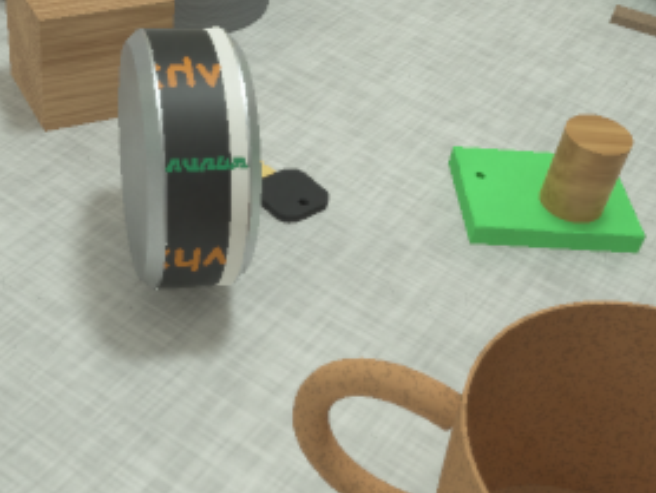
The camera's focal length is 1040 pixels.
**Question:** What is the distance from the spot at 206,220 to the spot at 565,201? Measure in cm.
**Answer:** 15.9 cm

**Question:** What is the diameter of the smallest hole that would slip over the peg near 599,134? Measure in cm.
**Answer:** 2.6 cm

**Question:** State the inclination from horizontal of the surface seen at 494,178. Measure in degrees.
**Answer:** 1°

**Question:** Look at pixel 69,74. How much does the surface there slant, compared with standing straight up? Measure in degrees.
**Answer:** 0°

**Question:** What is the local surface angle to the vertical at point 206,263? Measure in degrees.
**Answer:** 13°

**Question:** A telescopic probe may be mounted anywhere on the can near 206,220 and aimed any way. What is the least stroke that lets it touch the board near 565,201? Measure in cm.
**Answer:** 9.6 cm

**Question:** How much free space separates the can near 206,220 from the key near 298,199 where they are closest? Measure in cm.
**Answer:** 2.0 cm

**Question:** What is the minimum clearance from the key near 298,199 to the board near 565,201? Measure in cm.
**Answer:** 5.4 cm

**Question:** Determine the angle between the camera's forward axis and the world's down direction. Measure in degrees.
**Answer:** 50°

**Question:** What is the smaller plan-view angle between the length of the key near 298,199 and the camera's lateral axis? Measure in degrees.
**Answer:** 49°

